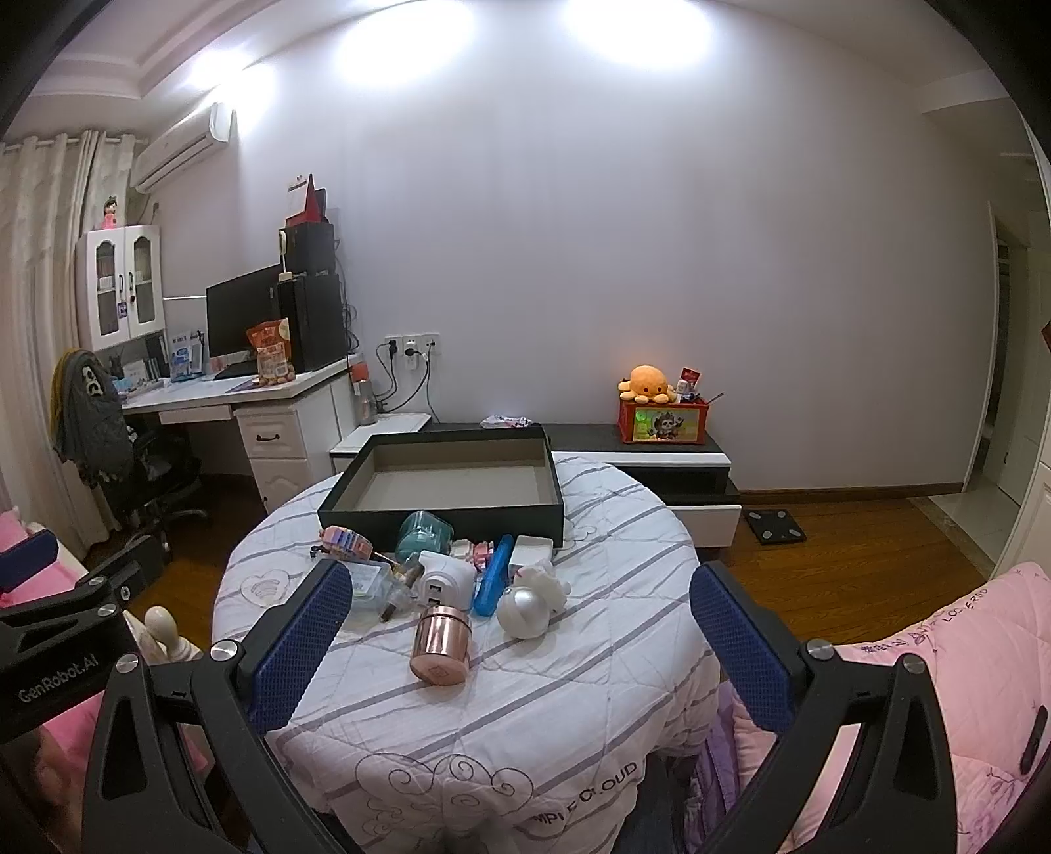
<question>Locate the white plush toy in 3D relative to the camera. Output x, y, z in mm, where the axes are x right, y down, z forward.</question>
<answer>(14, 120, 325)</answer>
